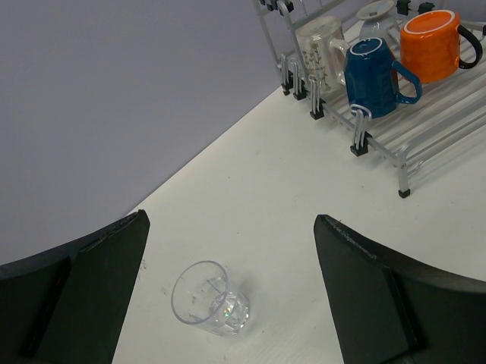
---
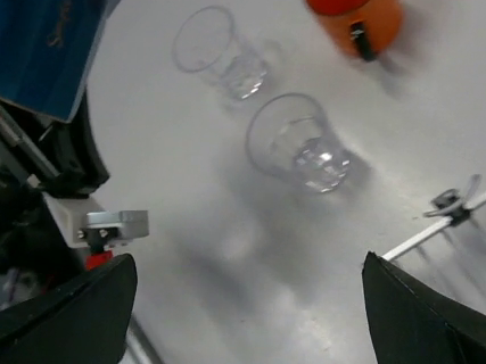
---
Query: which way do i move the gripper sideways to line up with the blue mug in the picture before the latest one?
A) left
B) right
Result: B
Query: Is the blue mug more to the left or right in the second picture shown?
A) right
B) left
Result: B
